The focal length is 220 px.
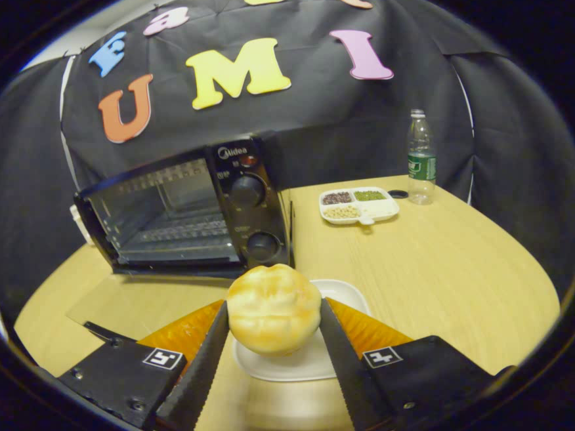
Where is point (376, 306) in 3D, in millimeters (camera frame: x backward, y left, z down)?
(-206, -104, 116)

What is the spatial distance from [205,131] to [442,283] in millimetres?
768

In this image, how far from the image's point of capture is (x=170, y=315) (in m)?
0.228

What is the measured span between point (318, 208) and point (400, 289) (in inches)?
11.08

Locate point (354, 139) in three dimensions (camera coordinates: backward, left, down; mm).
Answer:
(-638, -225, -288)

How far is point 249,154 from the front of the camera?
7.87 inches

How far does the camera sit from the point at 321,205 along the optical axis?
1.468 feet

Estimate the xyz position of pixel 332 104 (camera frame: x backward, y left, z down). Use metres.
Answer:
(-0.588, -0.152, -0.410)

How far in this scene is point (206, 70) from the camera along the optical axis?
20.92 inches

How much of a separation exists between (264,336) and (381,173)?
0.722 m

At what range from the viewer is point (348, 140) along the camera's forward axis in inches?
25.25

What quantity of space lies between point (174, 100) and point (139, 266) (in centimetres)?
65.7

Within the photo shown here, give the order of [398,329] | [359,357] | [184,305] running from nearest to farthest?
[359,357] < [398,329] < [184,305]

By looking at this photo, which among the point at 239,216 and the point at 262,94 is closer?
the point at 239,216

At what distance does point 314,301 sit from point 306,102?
0.668m

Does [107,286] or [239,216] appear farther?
[107,286]

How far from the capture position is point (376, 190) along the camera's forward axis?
468 mm

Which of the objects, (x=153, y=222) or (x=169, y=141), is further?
(x=169, y=141)

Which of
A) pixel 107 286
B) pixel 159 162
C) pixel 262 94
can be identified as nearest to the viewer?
pixel 159 162

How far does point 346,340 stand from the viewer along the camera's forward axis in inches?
3.35

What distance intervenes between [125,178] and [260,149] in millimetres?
193

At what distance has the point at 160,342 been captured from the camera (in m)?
0.072

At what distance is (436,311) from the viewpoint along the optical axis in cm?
17.0
